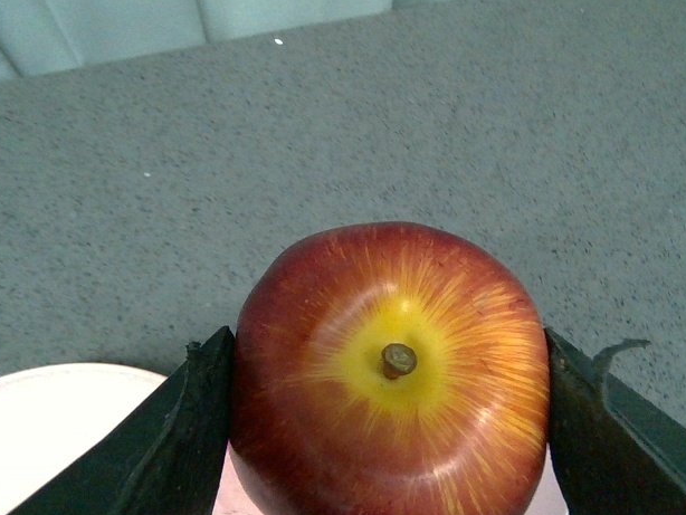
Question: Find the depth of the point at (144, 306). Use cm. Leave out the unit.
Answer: 25.0

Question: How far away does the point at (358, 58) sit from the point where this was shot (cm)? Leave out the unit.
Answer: 37.3

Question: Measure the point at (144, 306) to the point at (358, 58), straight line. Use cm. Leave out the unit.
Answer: 26.1

